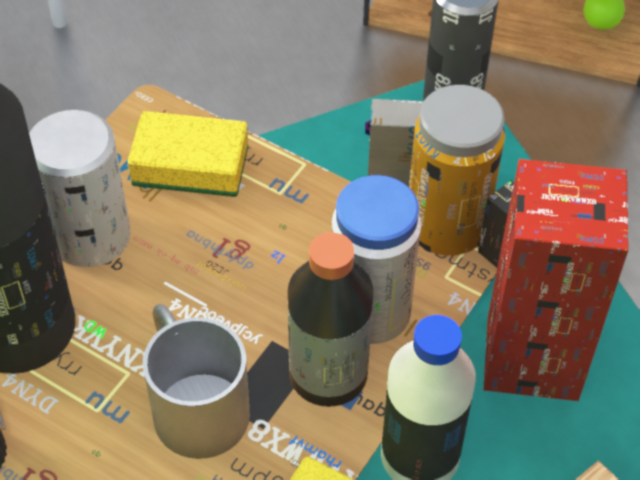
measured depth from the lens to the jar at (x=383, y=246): 91.7 cm
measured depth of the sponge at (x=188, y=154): 109.2 cm
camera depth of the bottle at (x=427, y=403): 85.5 cm
